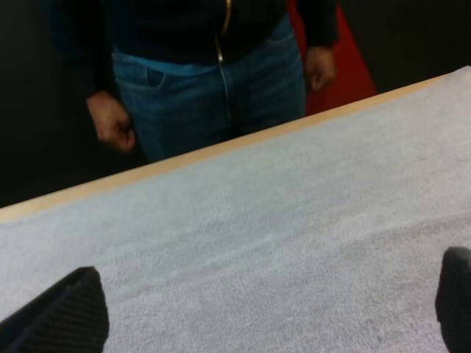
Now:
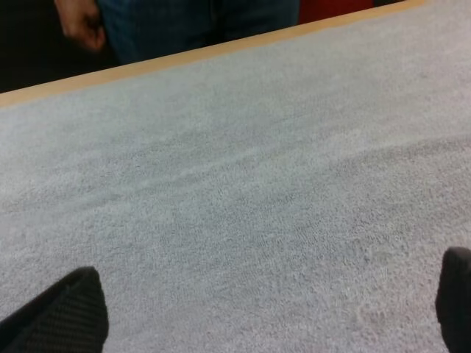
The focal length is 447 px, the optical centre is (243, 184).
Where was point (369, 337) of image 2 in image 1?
out of view
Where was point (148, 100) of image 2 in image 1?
[174, 195]
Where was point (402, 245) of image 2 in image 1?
[411, 323]
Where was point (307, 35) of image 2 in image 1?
[313, 126]
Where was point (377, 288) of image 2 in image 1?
out of view
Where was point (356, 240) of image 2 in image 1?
[369, 320]
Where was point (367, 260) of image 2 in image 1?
[380, 339]
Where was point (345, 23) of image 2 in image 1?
[347, 113]
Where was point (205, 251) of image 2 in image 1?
[231, 336]
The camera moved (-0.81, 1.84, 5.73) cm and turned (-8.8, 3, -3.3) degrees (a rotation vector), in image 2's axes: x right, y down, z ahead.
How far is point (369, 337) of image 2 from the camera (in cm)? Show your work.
In image 1: out of view, so can't triangulate
Depth by eye ≈ 33.4 cm
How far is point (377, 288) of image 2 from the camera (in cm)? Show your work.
In image 1: out of view, so can't triangulate
Depth by eye ≈ 36.4 cm
